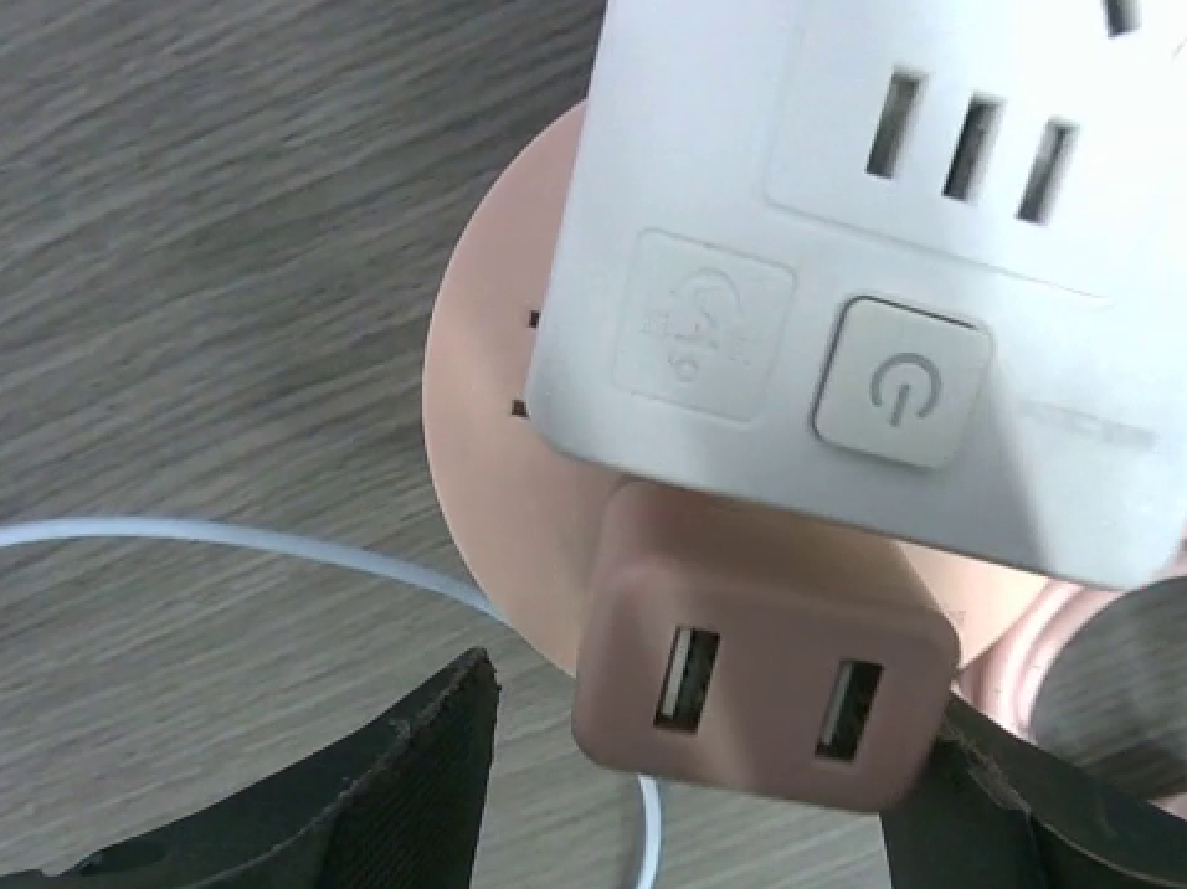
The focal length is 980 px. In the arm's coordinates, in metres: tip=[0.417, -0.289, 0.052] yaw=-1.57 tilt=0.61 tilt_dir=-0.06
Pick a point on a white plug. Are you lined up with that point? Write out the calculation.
White plug: at (934, 234)
Where the gripper would land if lowered straight down: (690, 675)
Offset right in the picture ≈ 0.017 m
Offset up in the picture ≈ 0.061 m
Picture right, in the arm's axes = (cos(yaw), sin(yaw)) = (cos(-1.57), sin(-1.57)) = (0.001, -1.000)
Picture up, in the arm's axes = (-sin(yaw), cos(yaw)) = (1.000, 0.001)
Move = offset right * picture right + offset up * picture up = 0.017 * (0.001, -1.000) + 0.061 * (1.000, 0.001) = (0.061, -0.017) m
Goal = tip + move = (0.417, -0.289) + (0.061, -0.017) = (0.478, -0.306) m
Length of the move = sqrt(0.061^2 + (-0.017)^2) = 0.063 m
Lined up (within 0.02 m)? 0.063 >= 0.02, so no
